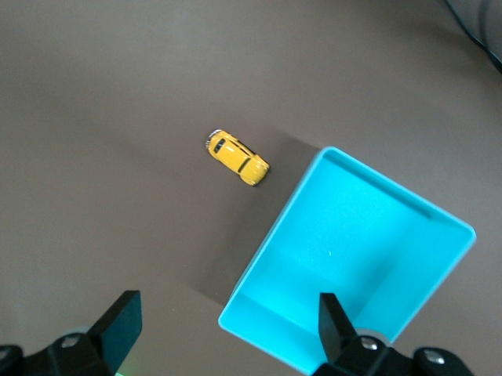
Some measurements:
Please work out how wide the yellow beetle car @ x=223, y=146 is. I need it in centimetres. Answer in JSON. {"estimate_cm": 4.5}
